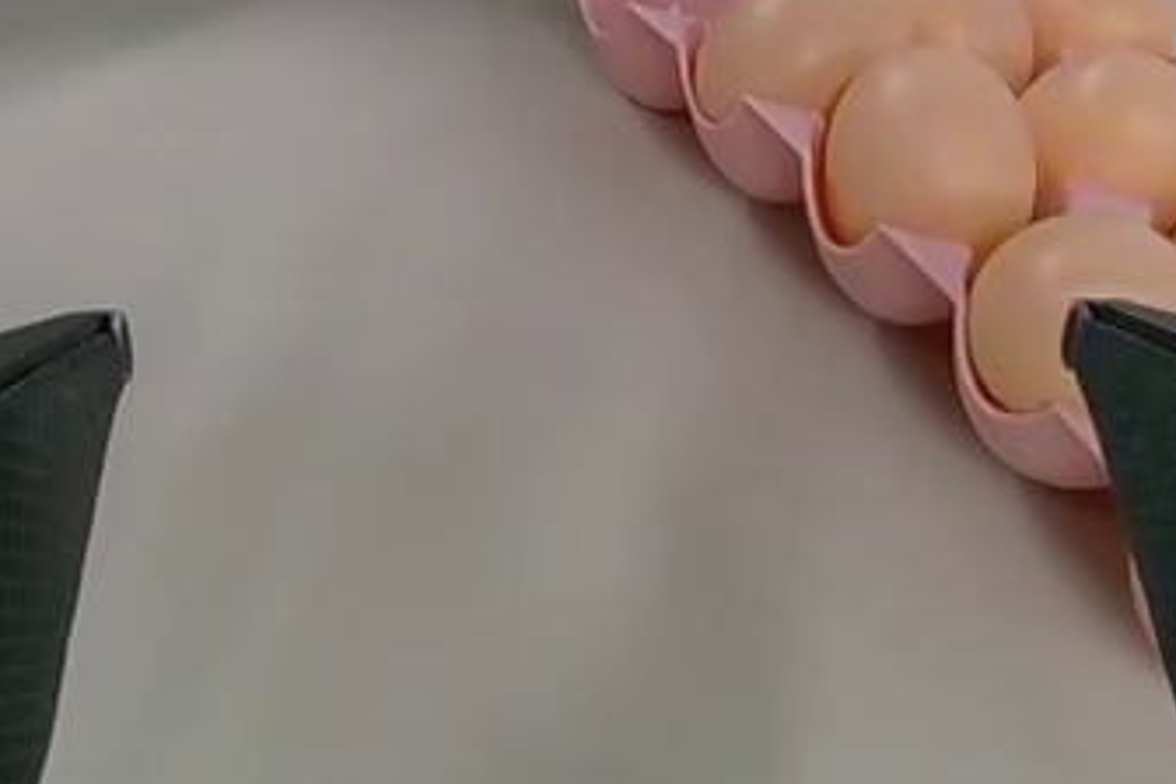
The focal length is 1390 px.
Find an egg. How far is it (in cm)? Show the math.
Position in the image: (925, 155)
Edge pixels: (828, 140), (1033, 156)
Apparent size = sqrt((1033 - 828)^2 + (156 - 140)^2) = 206 px
True size ≈ 3.8 cm
Distance = focal length * true size / apparent size = 1390 * 3.8 / 206 = 25.6 cm
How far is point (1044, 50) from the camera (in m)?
0.327
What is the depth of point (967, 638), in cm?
22.5
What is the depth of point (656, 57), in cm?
32.0
